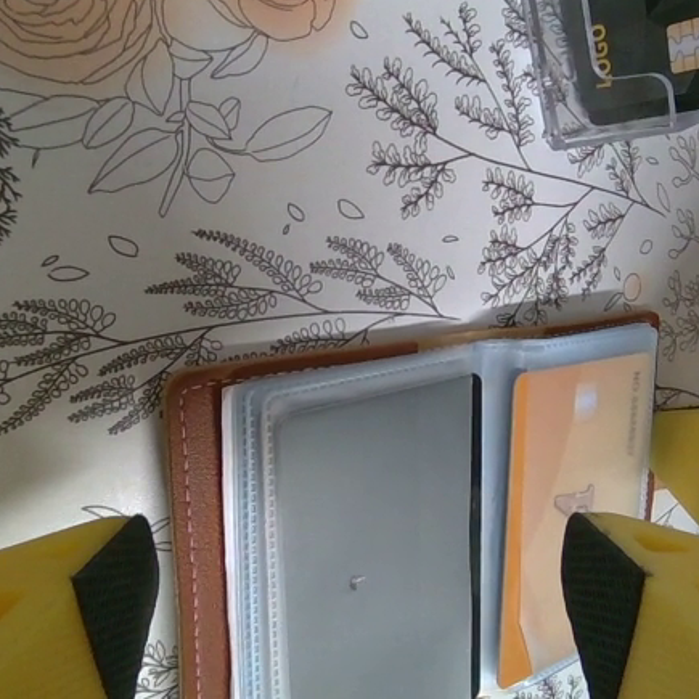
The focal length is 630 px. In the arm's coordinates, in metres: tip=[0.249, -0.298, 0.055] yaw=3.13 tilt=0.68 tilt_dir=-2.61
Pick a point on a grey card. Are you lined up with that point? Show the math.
Grey card: pixel (375, 470)
Going straight down, the gripper lands at: (266, 481)
Offset right in the image ~ 0.025 m
Offset up in the image ~ -0.003 m
Image right, in the arm's axes = (cos(yaw), sin(yaw)) = (cos(3.13), sin(3.13)) = (-1.000, 0.012)
Image up, in the arm's axes = (-sin(yaw), cos(yaw)) = (-0.012, -1.000)
Move = offset right * image right + offset up * image up = 0.025 * (-1.000, 0.012) + (-0.003) * (-0.012, -1.000) = (-0.025, 0.003) m
Goal = tip + move = (0.249, -0.298) + (-0.025, 0.003) = (0.224, -0.295) m
Distance to move = sqrt((-0.025)**2 + 0.003**2) = 0.025 m
Lined up (within 0.02 m)? 0.025 >= 0.02, so no
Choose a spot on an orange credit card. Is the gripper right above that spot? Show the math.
Orange credit card: pixel (582, 416)
Going straight down, the gripper lands at: (266, 481)
Offset right in the image ~ 0.091 m
Offset up in the image ~ -0.002 m
Image right, in the arm's axes = (cos(yaw), sin(yaw)) = (cos(3.13), sin(3.13)) = (-1.000, 0.012)
Image up, in the arm's axes = (-sin(yaw), cos(yaw)) = (-0.012, -1.000)
Move = offset right * image right + offset up * image up = 0.091 * (-1.000, 0.012) + (-0.002) * (-0.012, -1.000) = (-0.091, 0.003) m
Goal = tip + move = (0.249, -0.298) + (-0.091, 0.003) = (0.158, -0.295) m
Distance to move = sqrt((-0.091)**2 + 0.003**2) = 0.091 m
Lined up (within 0.02 m)? 0.091 >= 0.02, so no
